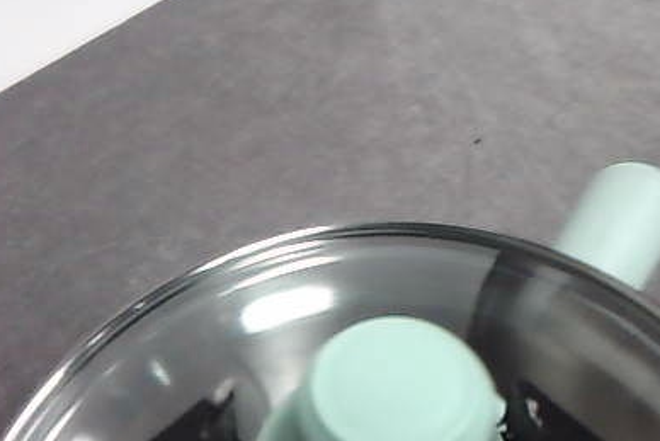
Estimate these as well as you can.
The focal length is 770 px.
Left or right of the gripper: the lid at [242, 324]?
Left, no doubt.
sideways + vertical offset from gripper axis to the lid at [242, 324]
Move 3.4 centimetres left and 2.1 centimetres down.
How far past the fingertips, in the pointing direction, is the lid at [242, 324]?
6.9 centimetres.
